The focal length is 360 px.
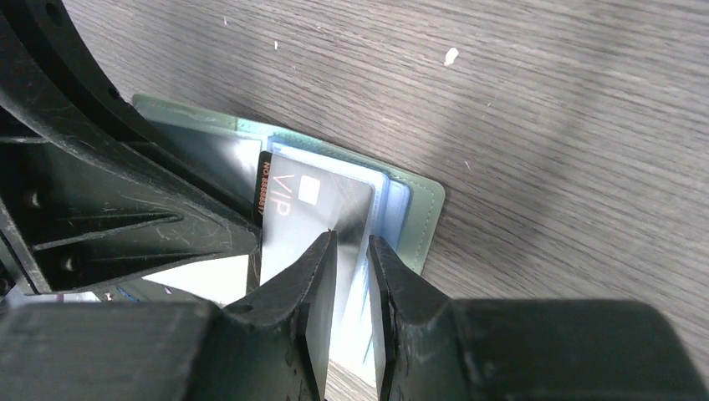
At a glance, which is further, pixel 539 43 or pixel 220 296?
pixel 220 296

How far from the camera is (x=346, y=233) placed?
0.156m

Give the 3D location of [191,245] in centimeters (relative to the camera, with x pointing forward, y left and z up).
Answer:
(15.5, 7.1, -1.9)

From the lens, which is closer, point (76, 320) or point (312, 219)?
point (76, 320)

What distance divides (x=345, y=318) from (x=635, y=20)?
15.4 cm

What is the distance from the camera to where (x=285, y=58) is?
160 millimetres

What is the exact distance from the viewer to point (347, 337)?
0.180 metres

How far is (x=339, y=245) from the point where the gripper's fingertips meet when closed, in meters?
0.012

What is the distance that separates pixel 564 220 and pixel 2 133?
0.178 m

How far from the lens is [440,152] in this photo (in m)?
0.133

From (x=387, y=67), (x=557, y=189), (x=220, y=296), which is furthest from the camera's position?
(x=220, y=296)

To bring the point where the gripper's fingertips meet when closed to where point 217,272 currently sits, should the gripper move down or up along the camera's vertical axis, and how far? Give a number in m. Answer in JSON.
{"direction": "down", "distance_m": 0.024}

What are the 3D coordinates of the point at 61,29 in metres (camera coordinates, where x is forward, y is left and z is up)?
(0.129, 0.106, 0.062)

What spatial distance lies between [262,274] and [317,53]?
10.9 centimetres

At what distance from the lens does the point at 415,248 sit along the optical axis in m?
0.148

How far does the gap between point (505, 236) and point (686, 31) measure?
0.073m

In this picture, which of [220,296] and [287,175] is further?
[220,296]

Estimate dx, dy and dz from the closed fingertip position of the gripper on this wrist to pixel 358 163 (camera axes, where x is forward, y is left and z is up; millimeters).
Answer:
(2, -4, 33)

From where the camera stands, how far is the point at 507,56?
11.3cm

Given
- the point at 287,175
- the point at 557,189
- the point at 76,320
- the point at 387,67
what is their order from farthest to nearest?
the point at 287,175, the point at 387,67, the point at 557,189, the point at 76,320

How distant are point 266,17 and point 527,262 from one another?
0.484ft

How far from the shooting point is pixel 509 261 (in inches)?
5.10

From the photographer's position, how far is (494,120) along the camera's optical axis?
0.120 m

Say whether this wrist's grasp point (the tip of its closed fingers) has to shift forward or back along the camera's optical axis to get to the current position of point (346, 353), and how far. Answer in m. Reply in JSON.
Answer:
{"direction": "forward", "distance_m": 0.034}

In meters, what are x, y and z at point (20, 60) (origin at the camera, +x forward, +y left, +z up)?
(0.107, 0.100, 0.042)

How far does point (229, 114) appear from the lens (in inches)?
7.39
